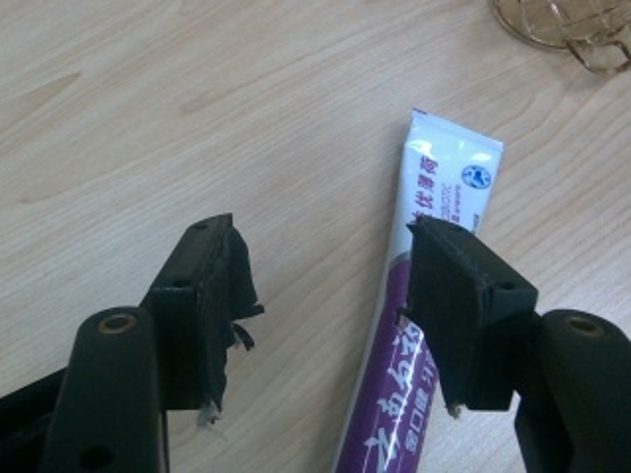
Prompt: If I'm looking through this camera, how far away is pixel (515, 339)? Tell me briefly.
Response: Pixel (515, 339) appears at a camera distance of 0.076 m.

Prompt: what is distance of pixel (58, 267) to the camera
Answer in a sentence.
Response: From the viewpoint of this photo, pixel (58, 267) is 0.192 m away.

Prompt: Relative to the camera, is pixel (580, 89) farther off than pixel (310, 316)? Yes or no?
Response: yes

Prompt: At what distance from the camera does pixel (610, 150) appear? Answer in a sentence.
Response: The distance between the camera and pixel (610, 150) comes out to 0.213 m.

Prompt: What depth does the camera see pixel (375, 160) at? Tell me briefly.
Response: The photo places pixel (375, 160) at a depth of 0.210 m.

